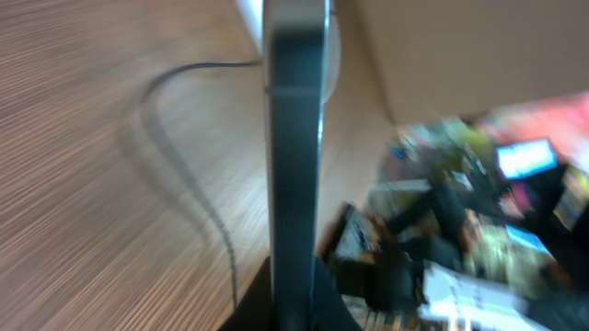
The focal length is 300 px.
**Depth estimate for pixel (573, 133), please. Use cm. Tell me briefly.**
Pixel (573, 133) has a depth from the camera of 189.2 cm.

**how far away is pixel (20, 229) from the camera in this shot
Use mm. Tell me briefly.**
The estimated depth of pixel (20, 229) from the camera is 211 mm.

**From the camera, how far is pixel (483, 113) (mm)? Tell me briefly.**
From where the picture was taken, pixel (483, 113) is about 755 mm away.

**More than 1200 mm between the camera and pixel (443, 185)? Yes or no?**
yes

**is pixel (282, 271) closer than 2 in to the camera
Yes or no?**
no

